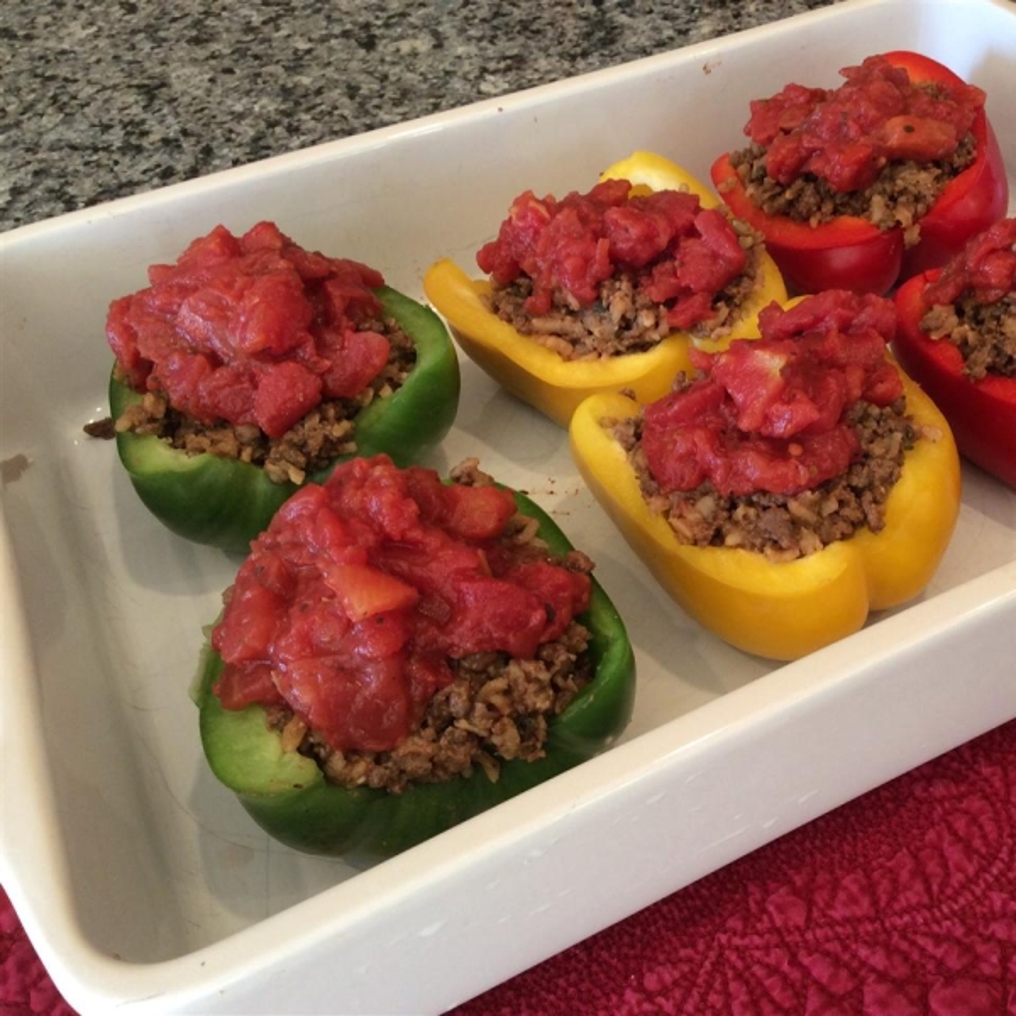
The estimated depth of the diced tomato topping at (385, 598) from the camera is 358 millimetres.
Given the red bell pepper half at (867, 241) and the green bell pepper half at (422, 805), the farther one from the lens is the red bell pepper half.
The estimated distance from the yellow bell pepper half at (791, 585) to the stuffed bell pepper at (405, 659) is 89 millimetres.
